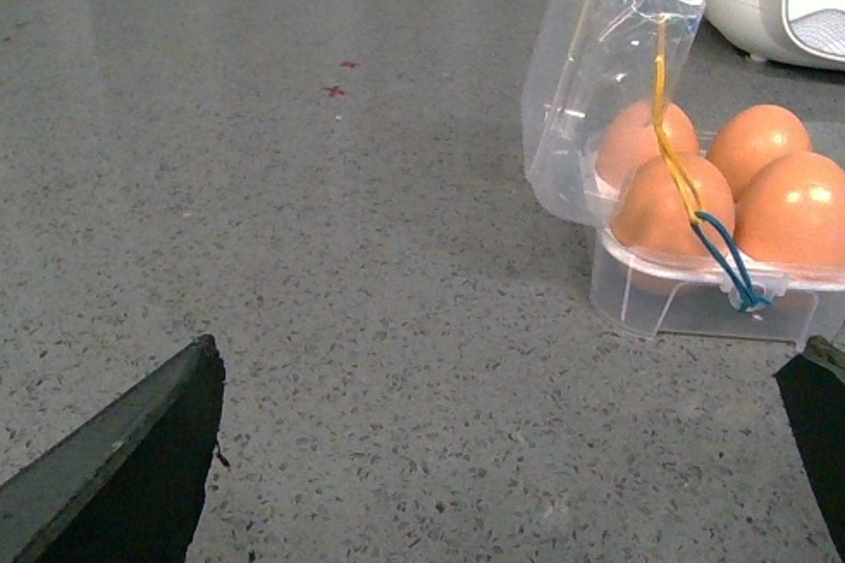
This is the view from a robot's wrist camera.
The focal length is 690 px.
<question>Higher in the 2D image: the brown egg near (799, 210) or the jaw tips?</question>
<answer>the brown egg near (799, 210)</answer>
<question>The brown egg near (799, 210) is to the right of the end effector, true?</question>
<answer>yes</answer>
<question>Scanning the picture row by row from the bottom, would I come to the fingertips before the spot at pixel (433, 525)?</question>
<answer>no</answer>
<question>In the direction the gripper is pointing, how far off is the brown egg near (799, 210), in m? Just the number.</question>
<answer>0.121</answer>
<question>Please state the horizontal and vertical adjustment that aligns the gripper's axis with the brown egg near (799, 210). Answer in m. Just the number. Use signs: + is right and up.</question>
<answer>0.111, -0.043</answer>
